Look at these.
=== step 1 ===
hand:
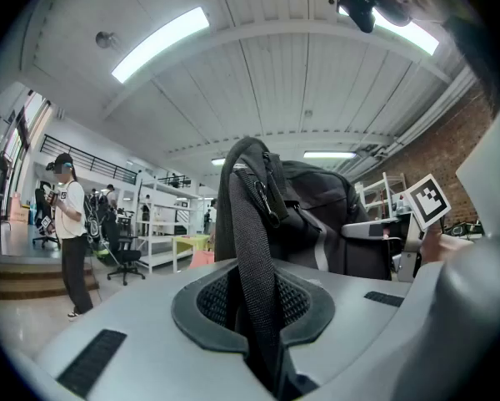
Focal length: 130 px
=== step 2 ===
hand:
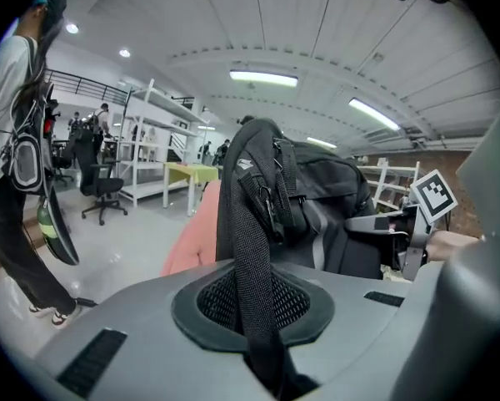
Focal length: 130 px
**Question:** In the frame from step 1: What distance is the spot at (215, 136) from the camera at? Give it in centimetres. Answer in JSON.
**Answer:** {"result_cm": 252}

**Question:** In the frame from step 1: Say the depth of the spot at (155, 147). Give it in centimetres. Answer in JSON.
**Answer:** {"result_cm": 269}

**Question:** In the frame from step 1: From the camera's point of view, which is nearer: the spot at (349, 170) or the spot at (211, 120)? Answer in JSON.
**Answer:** {"result": "spot at (211, 120)"}

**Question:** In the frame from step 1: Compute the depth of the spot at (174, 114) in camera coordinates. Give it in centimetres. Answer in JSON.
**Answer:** {"result_cm": 174}

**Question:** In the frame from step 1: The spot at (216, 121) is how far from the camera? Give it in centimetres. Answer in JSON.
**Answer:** {"result_cm": 209}

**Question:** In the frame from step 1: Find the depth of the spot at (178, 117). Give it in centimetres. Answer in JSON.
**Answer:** {"result_cm": 184}

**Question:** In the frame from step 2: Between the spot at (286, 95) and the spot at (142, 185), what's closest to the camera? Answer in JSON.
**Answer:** {"result": "spot at (142, 185)"}

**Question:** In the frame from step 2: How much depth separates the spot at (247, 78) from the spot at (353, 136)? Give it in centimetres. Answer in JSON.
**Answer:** {"result_cm": 166}

